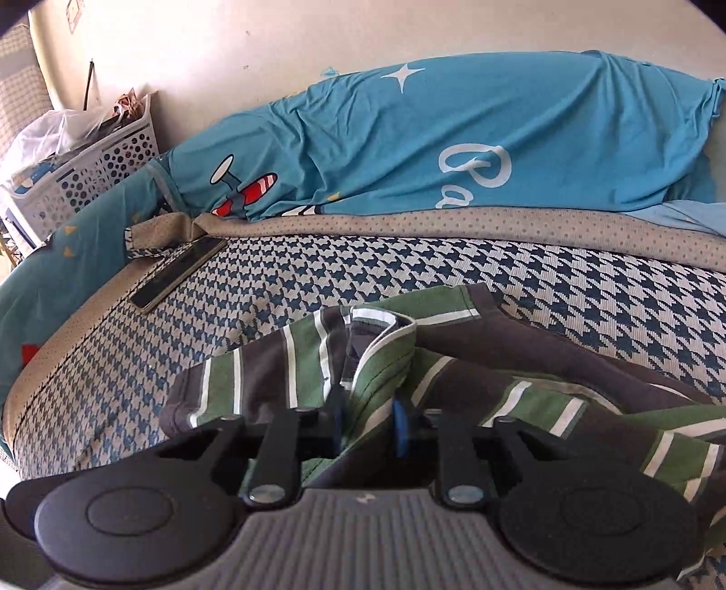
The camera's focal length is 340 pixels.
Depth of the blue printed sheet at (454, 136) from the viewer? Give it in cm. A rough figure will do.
29 cm

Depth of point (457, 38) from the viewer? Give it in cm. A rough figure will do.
28 cm

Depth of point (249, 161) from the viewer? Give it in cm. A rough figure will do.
43 cm

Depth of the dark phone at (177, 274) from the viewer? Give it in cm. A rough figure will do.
41 cm

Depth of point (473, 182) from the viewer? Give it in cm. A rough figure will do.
30 cm

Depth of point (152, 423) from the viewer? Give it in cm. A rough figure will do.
24 cm

